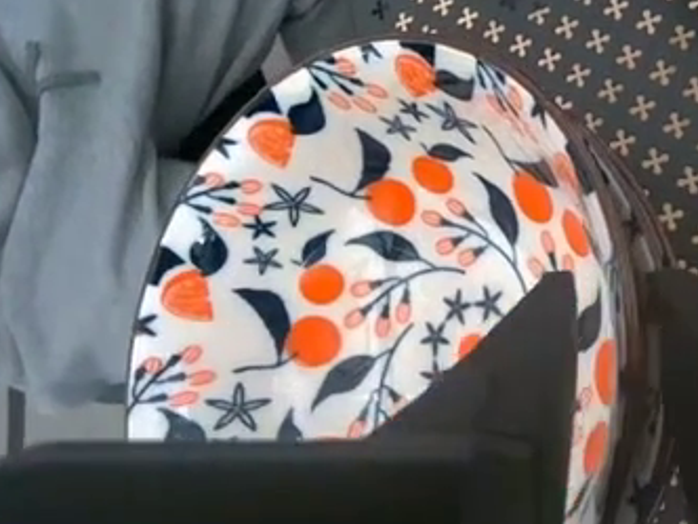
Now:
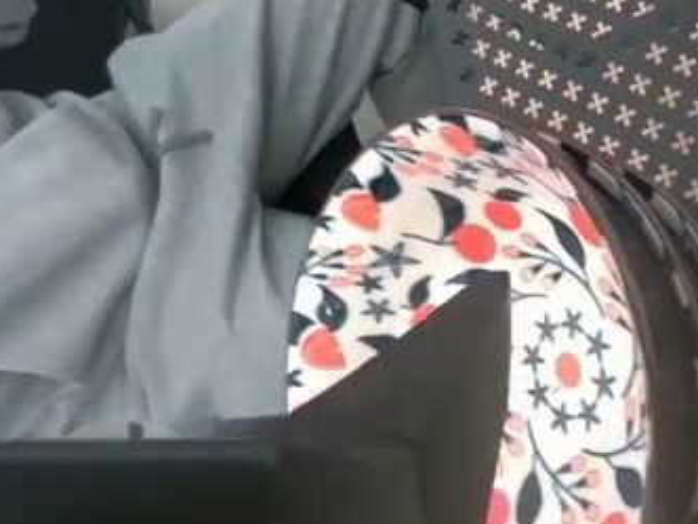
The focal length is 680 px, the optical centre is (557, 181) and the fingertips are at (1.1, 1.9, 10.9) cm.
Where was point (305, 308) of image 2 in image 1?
[177, 244]
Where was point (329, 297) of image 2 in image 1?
[208, 236]
